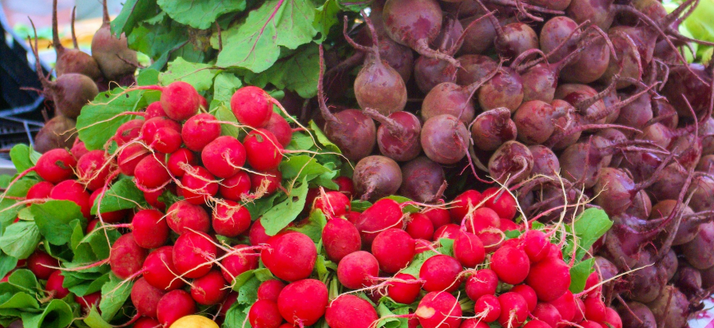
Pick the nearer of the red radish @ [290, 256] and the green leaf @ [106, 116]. The red radish.
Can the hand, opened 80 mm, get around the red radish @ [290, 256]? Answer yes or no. Yes.
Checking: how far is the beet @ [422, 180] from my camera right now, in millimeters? About 430 mm.
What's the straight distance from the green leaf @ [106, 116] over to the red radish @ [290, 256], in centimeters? About 22.7 cm.
